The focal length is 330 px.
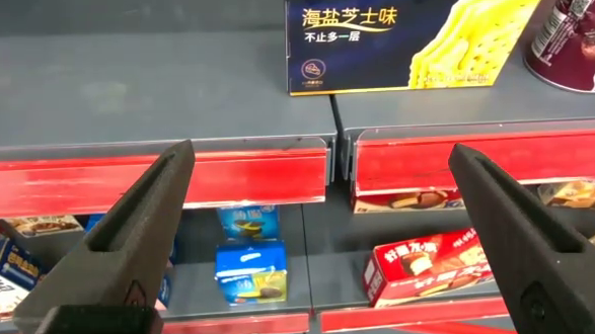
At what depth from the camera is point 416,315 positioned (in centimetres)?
54.9

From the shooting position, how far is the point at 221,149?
21.9 cm

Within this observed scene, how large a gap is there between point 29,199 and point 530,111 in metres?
0.349

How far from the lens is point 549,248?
77 mm

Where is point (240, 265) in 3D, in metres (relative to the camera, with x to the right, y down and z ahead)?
(-0.077, 0.134, 0.453)

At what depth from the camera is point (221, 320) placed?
531mm

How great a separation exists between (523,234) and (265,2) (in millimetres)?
322

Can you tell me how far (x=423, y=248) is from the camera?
0.494 metres

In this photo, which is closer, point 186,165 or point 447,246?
point 186,165

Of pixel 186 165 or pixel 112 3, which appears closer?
pixel 186 165

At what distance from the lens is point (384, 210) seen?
25.21 inches

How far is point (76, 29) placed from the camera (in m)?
0.298

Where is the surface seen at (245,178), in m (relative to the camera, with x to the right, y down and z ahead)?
(-0.035, 0.008, 0.223)

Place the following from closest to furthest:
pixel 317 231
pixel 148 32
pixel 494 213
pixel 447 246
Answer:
pixel 494 213 → pixel 148 32 → pixel 447 246 → pixel 317 231

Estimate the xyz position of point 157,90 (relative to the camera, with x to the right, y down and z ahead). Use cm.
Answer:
(-10.5, -5.8, 24.9)

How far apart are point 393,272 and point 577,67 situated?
335mm

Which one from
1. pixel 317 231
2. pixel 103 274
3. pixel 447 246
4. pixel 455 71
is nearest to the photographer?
pixel 103 274

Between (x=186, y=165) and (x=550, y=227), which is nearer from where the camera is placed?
(x=550, y=227)

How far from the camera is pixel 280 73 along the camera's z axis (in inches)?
10.33

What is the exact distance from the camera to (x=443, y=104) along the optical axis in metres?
0.238

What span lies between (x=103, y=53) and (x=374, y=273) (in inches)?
17.58

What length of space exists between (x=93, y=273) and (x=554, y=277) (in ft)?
0.325

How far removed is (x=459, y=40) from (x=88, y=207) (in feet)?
0.898
